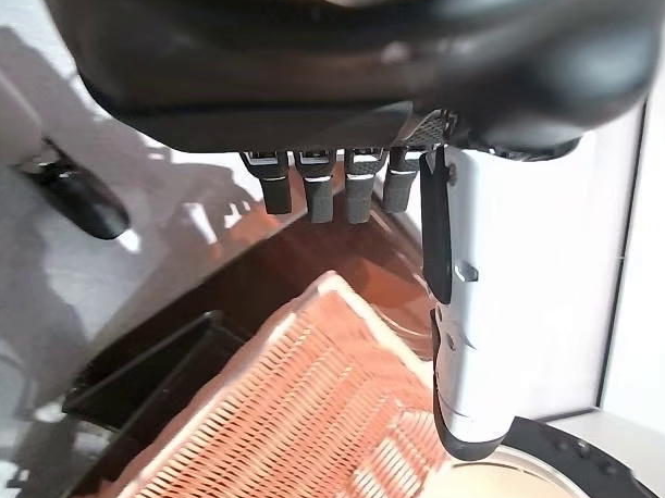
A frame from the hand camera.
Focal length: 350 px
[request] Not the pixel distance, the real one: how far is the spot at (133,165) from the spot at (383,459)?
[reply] 0.486 meters.
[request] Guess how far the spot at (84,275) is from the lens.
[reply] 0.489 meters.
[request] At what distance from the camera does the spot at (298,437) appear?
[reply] 0.294 meters.
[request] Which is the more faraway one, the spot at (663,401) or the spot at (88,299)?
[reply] The spot at (663,401).
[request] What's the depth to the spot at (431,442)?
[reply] 0.330 meters.
